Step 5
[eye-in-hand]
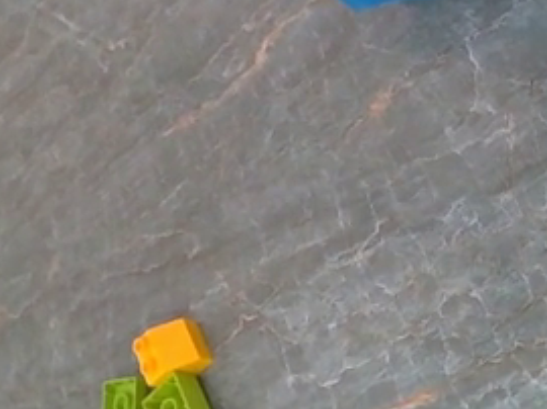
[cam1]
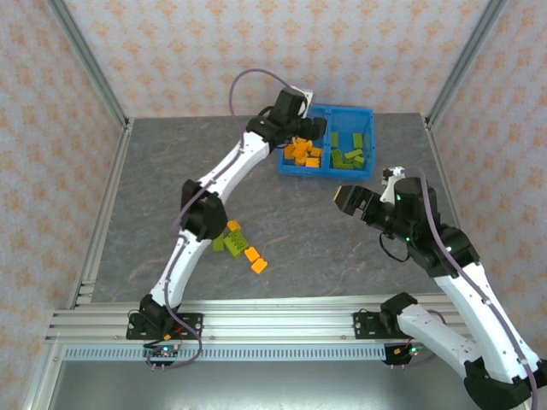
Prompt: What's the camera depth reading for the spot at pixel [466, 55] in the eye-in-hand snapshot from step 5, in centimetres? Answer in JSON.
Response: {"result_cm": 43}

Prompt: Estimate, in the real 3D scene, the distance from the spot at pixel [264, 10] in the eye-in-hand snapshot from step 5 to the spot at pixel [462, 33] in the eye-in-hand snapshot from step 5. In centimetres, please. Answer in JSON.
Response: {"result_cm": 16}

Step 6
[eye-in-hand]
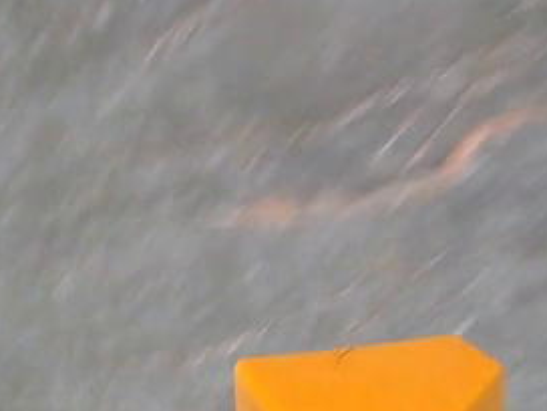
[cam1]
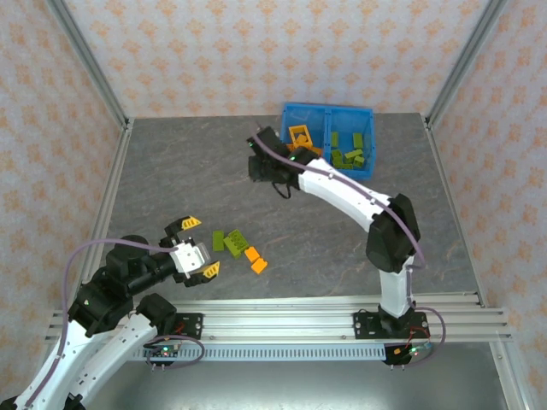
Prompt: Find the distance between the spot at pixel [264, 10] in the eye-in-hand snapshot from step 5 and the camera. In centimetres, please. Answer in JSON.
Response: {"result_cm": 55}

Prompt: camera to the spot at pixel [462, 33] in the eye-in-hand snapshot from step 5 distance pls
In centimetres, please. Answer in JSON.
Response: {"result_cm": 44}

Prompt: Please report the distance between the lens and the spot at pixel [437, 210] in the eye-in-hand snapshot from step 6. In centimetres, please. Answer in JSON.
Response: {"result_cm": 28}

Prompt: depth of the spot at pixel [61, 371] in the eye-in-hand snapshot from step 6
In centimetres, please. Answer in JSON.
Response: {"result_cm": 32}

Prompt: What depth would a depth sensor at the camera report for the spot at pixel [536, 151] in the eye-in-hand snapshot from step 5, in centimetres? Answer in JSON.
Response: {"result_cm": 39}

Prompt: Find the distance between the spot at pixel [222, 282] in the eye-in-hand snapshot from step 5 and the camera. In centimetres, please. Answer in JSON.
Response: {"result_cm": 50}

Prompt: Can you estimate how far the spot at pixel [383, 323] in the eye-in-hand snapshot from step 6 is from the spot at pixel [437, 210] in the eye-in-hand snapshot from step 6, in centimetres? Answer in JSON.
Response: {"result_cm": 5}

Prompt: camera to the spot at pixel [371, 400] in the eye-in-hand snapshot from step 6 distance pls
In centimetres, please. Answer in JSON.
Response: {"result_cm": 9}

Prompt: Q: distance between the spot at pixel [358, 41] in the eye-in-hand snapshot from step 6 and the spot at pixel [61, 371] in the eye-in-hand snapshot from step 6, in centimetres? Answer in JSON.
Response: {"result_cm": 18}

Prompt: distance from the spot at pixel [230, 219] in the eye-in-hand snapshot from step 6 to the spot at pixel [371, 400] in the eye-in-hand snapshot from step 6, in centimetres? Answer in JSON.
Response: {"result_cm": 23}

